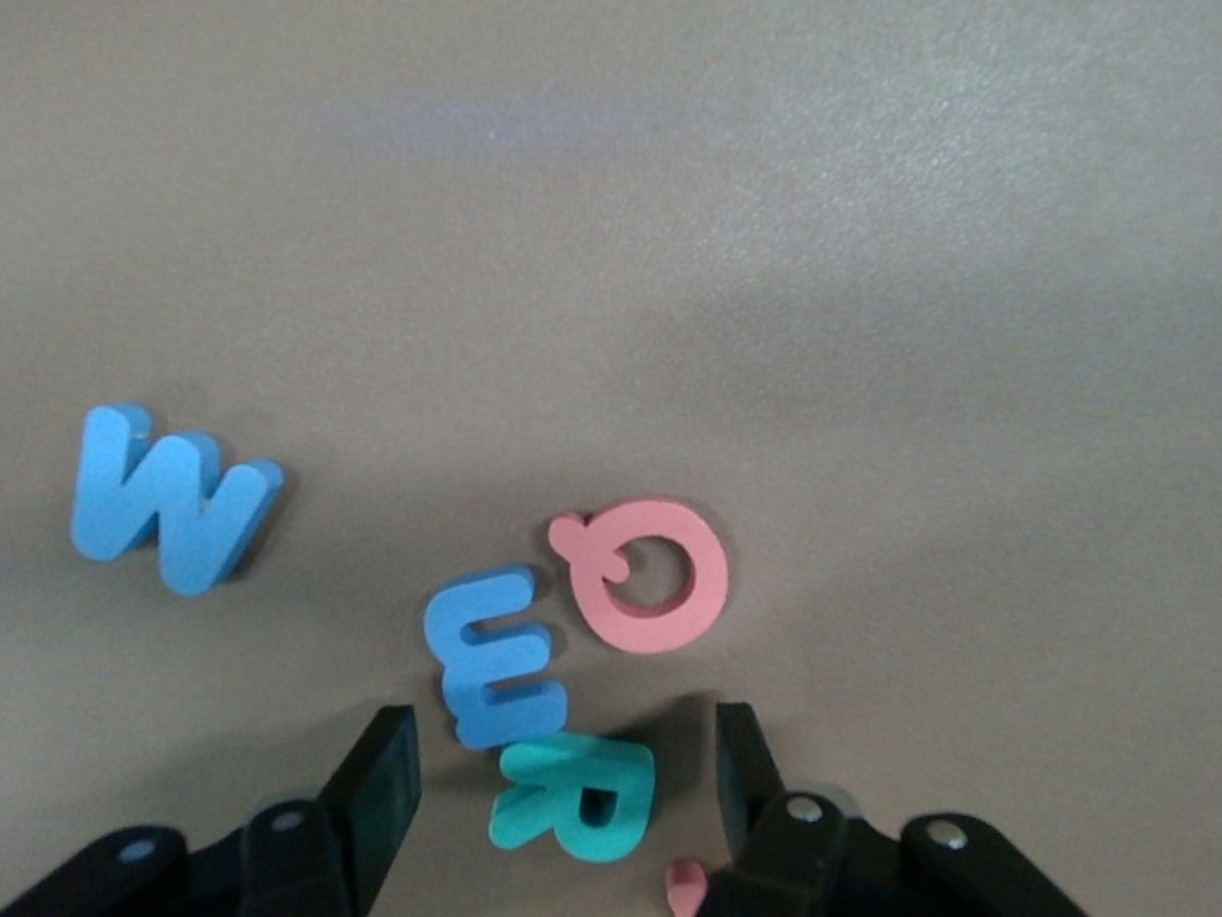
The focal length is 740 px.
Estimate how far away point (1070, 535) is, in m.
0.158
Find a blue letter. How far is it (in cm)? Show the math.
Position in the image: (138, 491)
Opposite edges: (79, 467), (249, 540)
Size in the image = √((249 - 79)² + (540 - 467)²) = 185 px
Actual size ≈ 3.6 cm
Depth = focal length · actual size / size in the image = 740 · 3.6 / 185 = 14.4 cm
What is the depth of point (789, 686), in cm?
16.4
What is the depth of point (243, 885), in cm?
9.5
